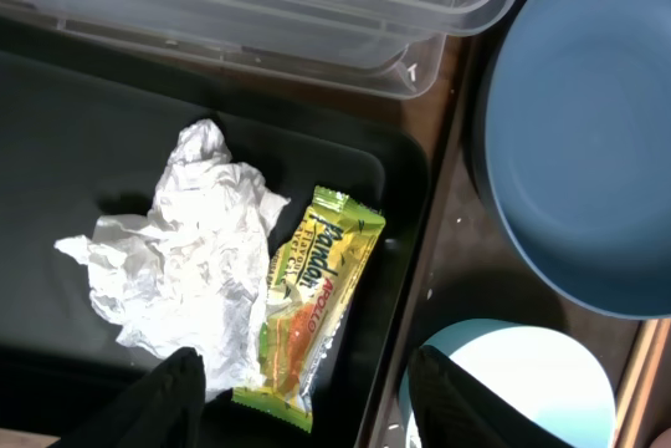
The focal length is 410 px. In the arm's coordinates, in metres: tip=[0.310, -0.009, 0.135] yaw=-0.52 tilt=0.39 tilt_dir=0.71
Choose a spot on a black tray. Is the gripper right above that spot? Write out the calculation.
Black tray: pixel (55, 116)
Going straight down, the gripper lands at: (268, 265)
Error right in the picture ≈ -0.112 m
Error up in the picture ≈ 0.079 m
Picture right, in the arm's axes = (cos(yaw), sin(yaw)) = (cos(-0.52), sin(-0.52)) = (0.868, -0.497)
Picture up, in the arm's axes = (-sin(yaw), cos(yaw)) = (0.497, 0.868)
Move = error right × picture right + error up × picture up = -0.112 × (0.868, -0.497) + 0.079 × (0.497, 0.868) = (-0.058, 0.124) m
New position = tip + move = (0.310, -0.009) + (-0.058, 0.124) = (0.252, 0.115) m
Distance to move = √((-0.058)² + 0.124²) = 0.137 m
Lined up (within 0.02 m)? 0.137 ≥ 0.02, so no
